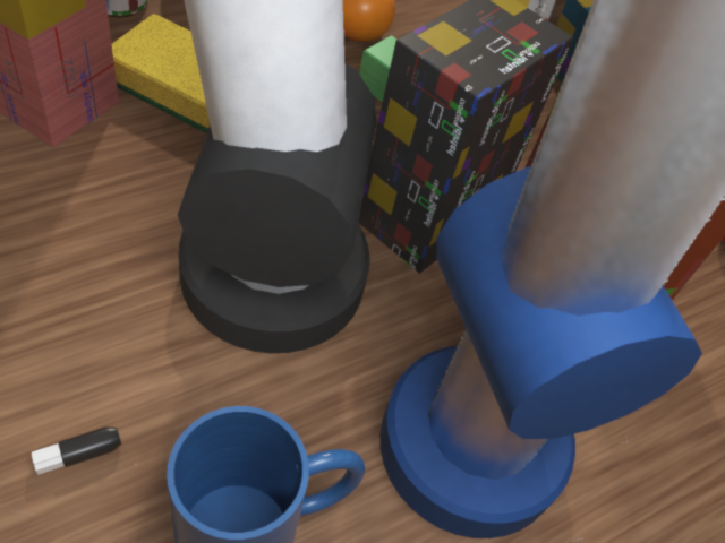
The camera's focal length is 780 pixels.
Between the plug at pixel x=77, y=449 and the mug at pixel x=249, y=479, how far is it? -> 100mm.
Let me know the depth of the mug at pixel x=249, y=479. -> 452mm.
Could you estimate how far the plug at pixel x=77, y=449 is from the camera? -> 450mm.
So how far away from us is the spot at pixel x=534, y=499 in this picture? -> 450mm.
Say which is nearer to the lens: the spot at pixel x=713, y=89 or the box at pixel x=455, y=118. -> The spot at pixel x=713, y=89.
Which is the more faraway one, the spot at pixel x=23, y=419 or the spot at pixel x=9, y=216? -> The spot at pixel x=9, y=216.
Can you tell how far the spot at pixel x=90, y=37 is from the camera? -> 572mm.
